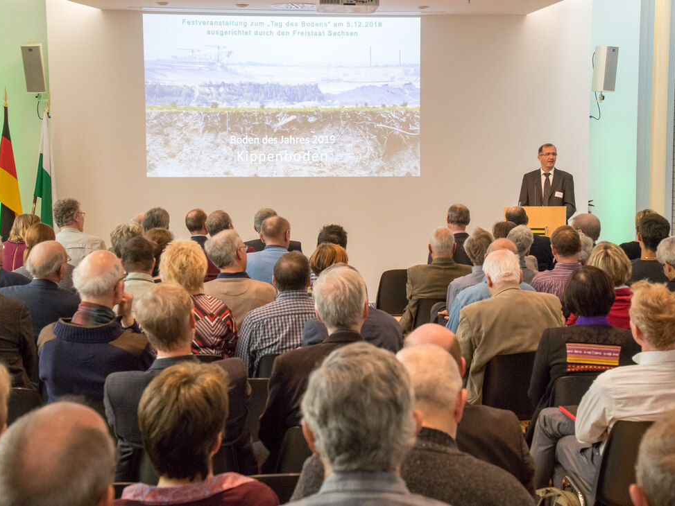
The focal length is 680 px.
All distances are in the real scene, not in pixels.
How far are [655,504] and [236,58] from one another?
7.87 meters

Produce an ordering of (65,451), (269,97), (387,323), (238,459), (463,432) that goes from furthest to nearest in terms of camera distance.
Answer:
1. (269,97)
2. (387,323)
3. (238,459)
4. (463,432)
5. (65,451)

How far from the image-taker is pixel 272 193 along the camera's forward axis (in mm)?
8644

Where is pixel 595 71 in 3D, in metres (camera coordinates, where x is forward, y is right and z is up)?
(8.78, 3.31, 2.33)

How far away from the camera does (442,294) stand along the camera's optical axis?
4.82m

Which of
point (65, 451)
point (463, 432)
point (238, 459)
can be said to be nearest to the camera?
point (65, 451)

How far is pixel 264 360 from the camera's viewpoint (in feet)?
10.2

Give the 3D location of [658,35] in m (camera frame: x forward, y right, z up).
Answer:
(8.73, 4.09, 2.78)

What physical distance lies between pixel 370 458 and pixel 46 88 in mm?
8144

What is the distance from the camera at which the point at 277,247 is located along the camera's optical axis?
501 cm

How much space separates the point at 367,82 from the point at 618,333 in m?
6.25

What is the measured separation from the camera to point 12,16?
8.10 m

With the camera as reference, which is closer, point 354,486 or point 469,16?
point 354,486

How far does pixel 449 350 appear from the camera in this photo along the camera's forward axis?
228cm

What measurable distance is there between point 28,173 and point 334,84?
3932 mm

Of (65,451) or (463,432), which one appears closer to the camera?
(65,451)

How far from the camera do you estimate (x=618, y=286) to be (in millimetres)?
3701

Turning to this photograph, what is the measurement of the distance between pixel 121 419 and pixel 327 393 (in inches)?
49.1

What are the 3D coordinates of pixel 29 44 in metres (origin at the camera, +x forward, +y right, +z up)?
(7.70, -3.46, 2.35)

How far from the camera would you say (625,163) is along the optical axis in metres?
9.16

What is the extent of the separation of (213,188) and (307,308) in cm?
553

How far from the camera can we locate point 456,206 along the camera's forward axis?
19.8 ft
